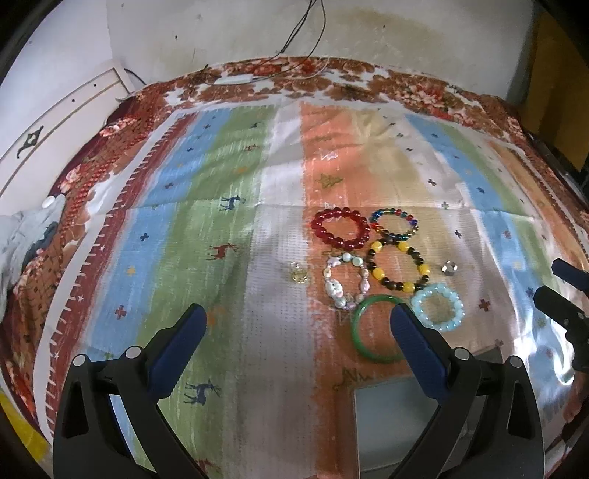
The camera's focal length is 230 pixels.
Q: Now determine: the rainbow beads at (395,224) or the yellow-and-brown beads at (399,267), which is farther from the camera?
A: rainbow beads
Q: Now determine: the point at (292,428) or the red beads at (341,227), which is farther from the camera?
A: red beads at (341,227)
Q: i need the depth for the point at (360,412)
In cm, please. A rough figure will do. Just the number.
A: 11
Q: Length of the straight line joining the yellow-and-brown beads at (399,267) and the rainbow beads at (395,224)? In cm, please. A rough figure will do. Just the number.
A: 7
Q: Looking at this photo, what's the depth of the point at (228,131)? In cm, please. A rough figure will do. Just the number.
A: 44
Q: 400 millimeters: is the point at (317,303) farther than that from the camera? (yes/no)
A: No.
